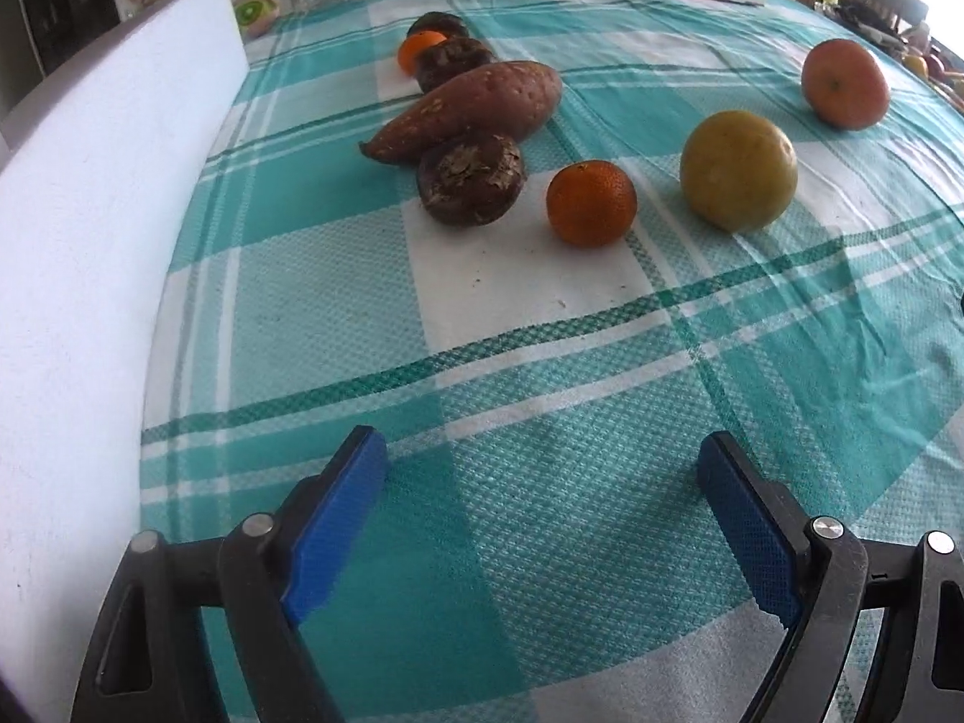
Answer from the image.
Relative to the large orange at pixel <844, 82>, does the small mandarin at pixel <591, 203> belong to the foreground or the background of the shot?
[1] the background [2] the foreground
[2] the foreground
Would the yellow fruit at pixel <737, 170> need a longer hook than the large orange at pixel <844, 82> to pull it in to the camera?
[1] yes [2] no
[2] no
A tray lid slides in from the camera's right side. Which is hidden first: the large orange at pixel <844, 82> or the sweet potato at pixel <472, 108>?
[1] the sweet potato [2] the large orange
[2] the large orange
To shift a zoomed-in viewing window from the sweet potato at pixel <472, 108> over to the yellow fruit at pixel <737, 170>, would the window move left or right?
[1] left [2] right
[2] right
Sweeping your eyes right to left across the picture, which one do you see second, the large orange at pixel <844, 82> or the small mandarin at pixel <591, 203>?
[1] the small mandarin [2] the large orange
[1] the small mandarin
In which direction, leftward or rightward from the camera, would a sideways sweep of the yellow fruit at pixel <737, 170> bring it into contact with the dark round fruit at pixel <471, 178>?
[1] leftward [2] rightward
[1] leftward
